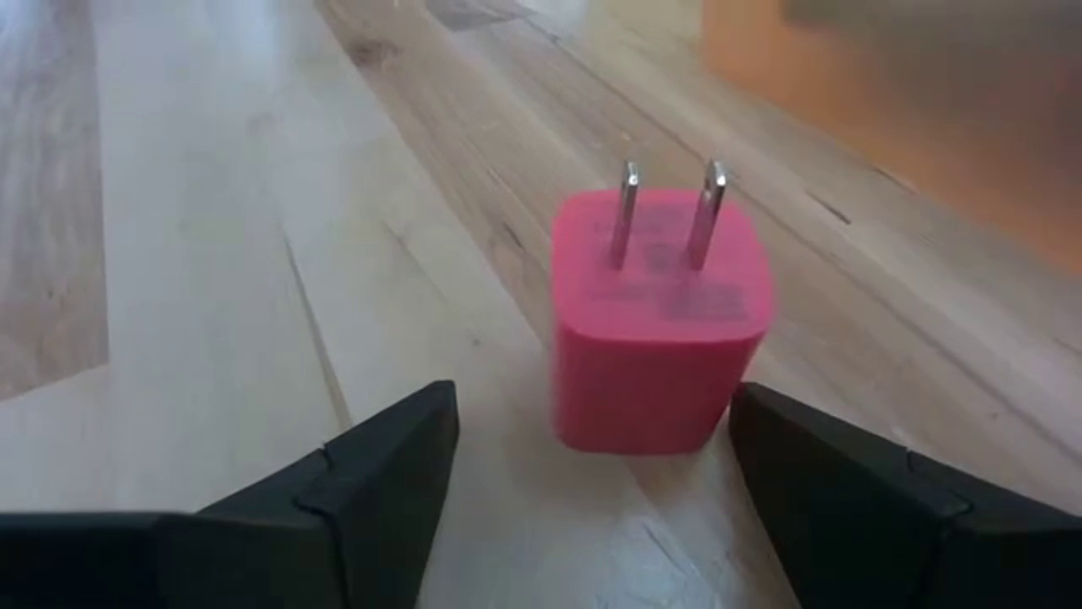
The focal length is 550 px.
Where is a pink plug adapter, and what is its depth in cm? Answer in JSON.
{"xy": [658, 318], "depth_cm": 7.9}
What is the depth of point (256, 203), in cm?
15.7
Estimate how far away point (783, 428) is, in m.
0.088
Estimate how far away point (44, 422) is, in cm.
11.2
